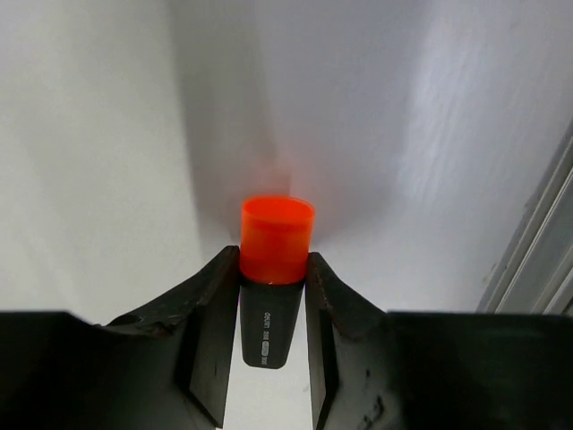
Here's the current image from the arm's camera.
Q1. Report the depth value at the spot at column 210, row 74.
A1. 115 millimetres

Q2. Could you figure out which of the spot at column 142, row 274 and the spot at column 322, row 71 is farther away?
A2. the spot at column 142, row 274

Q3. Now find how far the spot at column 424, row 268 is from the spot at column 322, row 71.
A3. 101 millimetres

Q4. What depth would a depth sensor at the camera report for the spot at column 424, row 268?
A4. 163 millimetres

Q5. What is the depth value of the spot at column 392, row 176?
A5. 136 millimetres

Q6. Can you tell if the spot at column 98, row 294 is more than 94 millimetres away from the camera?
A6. yes

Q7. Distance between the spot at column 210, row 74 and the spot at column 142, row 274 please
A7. 101 millimetres

